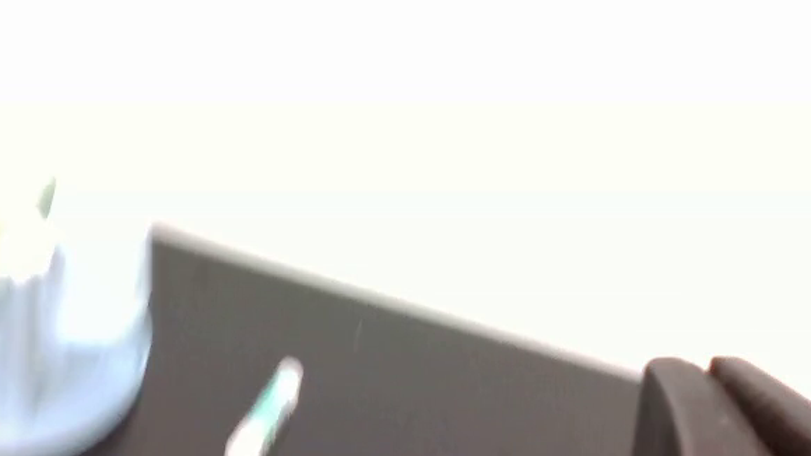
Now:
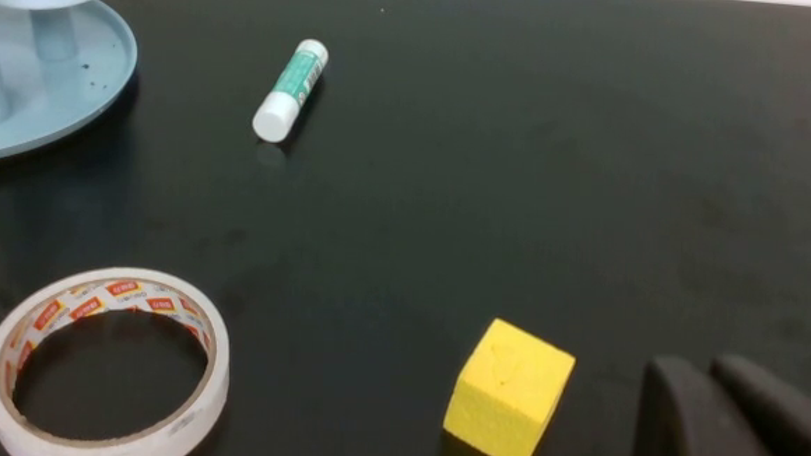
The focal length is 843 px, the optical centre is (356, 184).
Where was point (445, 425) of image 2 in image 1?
out of view
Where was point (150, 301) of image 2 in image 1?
out of view
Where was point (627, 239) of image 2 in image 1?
out of view
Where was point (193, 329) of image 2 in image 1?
out of view
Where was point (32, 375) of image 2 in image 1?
out of view
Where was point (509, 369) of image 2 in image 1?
out of view
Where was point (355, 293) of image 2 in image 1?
out of view
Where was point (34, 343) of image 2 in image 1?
out of view
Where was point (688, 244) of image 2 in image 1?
out of view
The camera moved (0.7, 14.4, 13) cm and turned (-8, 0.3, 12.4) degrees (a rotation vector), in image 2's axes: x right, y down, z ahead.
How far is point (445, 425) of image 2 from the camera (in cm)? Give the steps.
Match in image 1: out of view, so can't triangulate
Estimated depth ≈ 34.5 cm
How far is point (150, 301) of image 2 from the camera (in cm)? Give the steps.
Match in image 1: out of view, so can't triangulate
Estimated depth ≈ 37.1 cm
